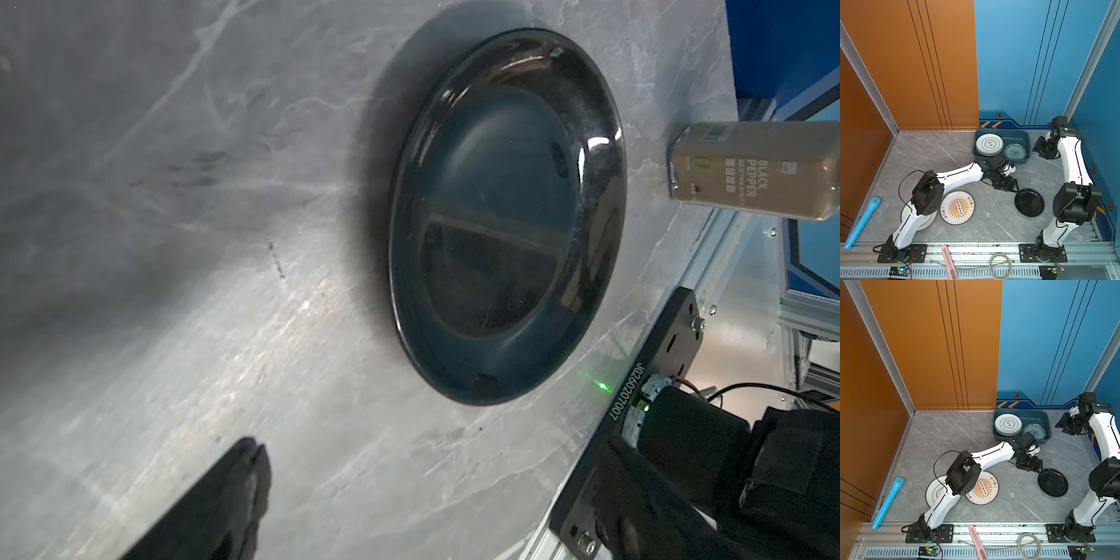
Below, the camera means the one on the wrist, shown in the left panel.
Q1. How much farther forward along the gripper's axis is the black pepper bottle at [783, 170] than the fingertips? Answer in a sentence.
A1. The black pepper bottle at [783, 170] is 16.3 centimeters ahead.

Q2. which way to nudge the arm for the black pepper bottle at [783, 170], left or right
Tell me briefly.
A2. Right!

Q3. Along the gripper frame's vertical axis, how far is the black pepper bottle at [783, 170] from where the gripper points? Tell me briefly.
A3. Looks like 0.5 centimeters up.

